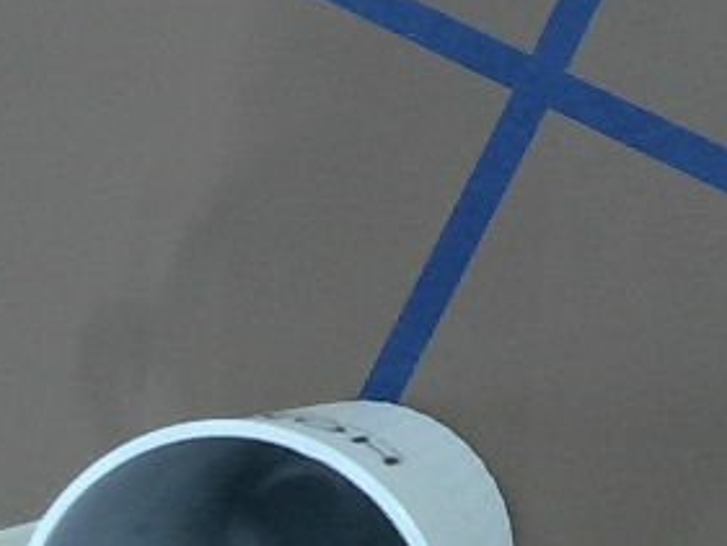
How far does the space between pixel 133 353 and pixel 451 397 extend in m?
0.086

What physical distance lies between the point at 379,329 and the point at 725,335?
8.6 cm

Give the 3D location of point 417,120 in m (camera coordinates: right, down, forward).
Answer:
(0.014, -0.039, 0.304)

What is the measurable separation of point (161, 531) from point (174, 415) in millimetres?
49

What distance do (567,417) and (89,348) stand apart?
128mm

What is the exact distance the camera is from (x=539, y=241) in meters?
0.295

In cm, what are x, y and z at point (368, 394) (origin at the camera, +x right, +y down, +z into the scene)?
(0.1, 3.1, 30.5)

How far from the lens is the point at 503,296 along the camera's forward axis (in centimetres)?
29.7

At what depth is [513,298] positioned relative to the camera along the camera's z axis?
0.296 meters

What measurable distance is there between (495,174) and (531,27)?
1.50 inches

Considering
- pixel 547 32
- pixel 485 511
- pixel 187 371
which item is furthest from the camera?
pixel 187 371

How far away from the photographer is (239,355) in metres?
0.314

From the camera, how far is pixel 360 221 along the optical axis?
0.307 metres

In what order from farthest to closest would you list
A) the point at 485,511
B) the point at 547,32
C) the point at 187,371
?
the point at 187,371, the point at 547,32, the point at 485,511

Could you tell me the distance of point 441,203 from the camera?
11.87 inches

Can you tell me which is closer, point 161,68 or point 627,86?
point 627,86

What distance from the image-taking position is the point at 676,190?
286 mm

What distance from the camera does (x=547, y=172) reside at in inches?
11.60

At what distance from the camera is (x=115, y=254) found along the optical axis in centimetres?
32.4

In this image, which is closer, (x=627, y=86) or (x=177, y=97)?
(x=627, y=86)

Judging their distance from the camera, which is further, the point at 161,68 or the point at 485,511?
the point at 161,68

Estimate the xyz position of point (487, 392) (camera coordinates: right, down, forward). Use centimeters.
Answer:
(3.1, 3.0, 29.7)

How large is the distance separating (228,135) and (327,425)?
0.106 m
